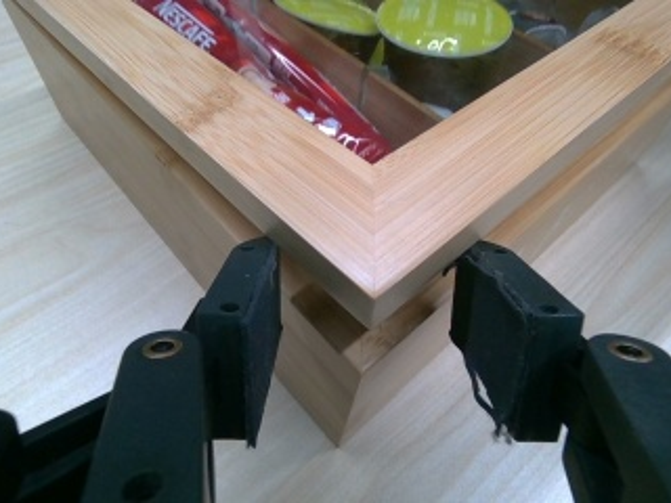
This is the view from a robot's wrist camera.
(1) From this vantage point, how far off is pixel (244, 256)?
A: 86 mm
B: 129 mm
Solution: A
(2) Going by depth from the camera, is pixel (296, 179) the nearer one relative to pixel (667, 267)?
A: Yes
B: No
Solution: A
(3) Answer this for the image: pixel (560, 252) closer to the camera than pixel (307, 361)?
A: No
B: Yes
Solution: A
